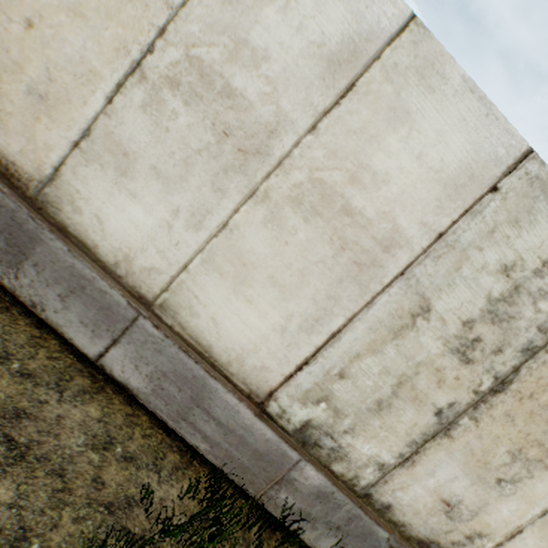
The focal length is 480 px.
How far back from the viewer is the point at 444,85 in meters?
3.27

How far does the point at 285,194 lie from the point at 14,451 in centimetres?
254

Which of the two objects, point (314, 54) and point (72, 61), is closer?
point (314, 54)

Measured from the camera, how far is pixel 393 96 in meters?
3.35

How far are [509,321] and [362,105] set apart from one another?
198cm

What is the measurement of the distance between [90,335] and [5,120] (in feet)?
5.68

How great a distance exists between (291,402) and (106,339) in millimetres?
1623

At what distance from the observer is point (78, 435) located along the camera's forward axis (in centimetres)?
377

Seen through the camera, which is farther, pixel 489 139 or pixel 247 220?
pixel 247 220

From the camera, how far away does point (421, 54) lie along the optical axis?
3260 mm

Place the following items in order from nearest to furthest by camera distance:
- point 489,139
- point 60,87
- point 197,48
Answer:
1. point 489,139
2. point 197,48
3. point 60,87

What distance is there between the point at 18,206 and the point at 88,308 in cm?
92

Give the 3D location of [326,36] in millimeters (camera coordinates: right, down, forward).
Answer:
(383, -1619, 3359)

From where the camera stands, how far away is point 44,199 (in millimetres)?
4019

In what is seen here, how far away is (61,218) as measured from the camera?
13.2 feet

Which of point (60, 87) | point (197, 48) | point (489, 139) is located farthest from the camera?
point (60, 87)

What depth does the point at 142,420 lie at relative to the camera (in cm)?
433

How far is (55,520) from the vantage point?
3.15 m

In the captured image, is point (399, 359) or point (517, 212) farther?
point (399, 359)

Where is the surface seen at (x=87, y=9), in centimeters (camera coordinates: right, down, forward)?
(-126, -182, 364)

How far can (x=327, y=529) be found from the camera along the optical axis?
4194 millimetres

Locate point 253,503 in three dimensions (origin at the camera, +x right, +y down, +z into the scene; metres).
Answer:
(-0.16, 1.97, 4.03)

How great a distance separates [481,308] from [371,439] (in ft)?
4.80
